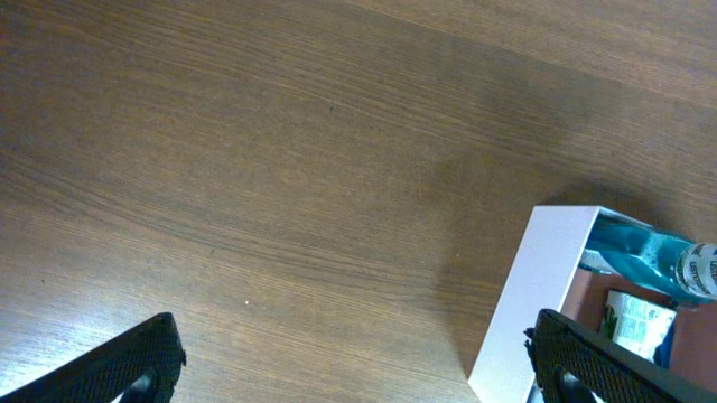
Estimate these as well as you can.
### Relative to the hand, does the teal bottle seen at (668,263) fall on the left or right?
Right.

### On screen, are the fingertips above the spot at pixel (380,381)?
Yep.

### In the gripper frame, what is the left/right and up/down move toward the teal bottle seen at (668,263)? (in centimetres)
19.2 centimetres right, 6.1 centimetres down.

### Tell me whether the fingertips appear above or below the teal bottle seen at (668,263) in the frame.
Below.

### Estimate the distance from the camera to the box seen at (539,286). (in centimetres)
About 30.5 centimetres.

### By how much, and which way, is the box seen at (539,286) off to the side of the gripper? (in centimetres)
15.2 centimetres right.

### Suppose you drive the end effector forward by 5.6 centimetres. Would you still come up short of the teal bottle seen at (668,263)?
Yep.

